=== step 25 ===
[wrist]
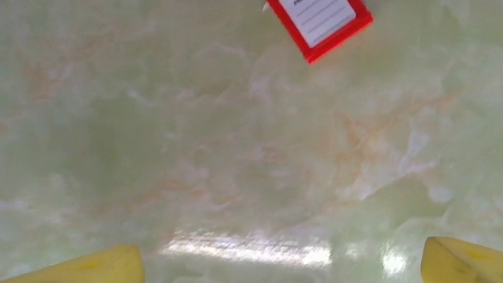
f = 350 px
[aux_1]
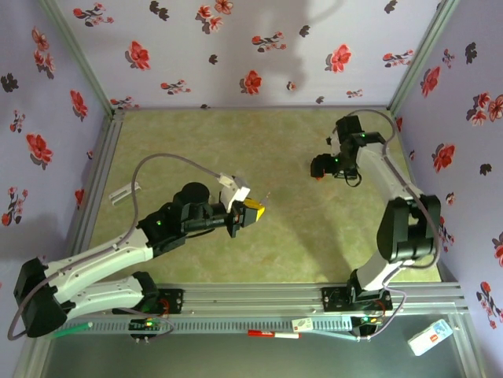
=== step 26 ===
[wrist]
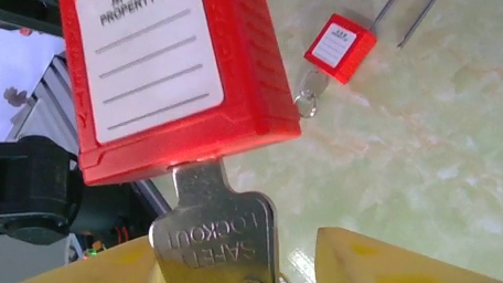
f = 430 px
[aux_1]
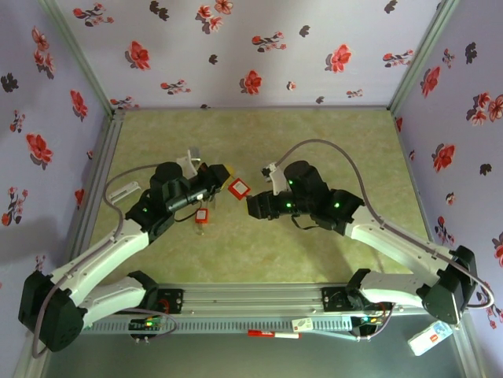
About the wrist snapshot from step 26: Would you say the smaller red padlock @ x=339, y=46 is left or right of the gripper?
right
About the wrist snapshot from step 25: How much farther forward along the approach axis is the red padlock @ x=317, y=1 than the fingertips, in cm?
11.2
